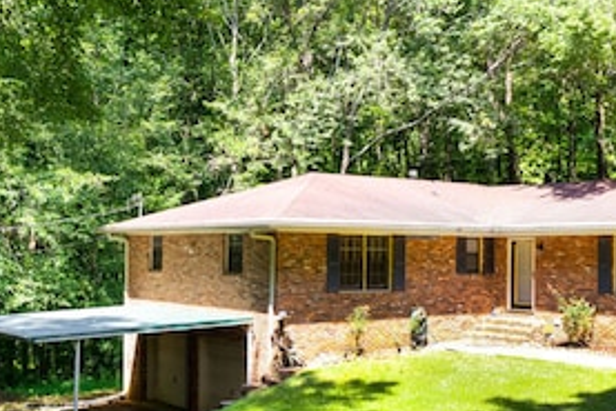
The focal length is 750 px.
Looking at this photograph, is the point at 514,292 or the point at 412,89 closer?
the point at 514,292

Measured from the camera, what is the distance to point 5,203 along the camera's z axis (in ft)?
68.5

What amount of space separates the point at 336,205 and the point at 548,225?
16.7 ft

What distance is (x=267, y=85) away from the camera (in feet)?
84.2

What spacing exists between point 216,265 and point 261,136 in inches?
356

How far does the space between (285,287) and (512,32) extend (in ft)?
45.6

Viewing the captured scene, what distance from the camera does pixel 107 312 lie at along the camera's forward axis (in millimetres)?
17904

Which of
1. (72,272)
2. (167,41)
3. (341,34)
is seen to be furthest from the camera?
(341,34)

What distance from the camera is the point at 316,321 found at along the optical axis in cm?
1606

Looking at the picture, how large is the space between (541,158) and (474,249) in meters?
15.2

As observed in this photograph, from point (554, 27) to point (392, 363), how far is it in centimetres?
1075

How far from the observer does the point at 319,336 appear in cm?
1603

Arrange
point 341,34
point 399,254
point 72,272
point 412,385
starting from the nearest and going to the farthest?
point 412,385 → point 399,254 → point 72,272 → point 341,34

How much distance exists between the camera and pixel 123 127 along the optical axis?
23.0 meters

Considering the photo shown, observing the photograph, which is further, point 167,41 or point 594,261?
point 594,261

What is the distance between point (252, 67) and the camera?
26.0 meters

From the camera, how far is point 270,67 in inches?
998

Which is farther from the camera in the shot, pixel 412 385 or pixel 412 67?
pixel 412 67

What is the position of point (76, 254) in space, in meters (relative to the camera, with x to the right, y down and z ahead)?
(-7.29, 1.54, 23.10)

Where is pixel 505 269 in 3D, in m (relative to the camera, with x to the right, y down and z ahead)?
(5.04, 1.70, 19.95)

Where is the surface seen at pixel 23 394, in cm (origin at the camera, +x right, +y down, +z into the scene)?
(-864, 573, 2188)

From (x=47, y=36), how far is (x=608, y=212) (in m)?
13.6

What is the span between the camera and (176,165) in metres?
24.2
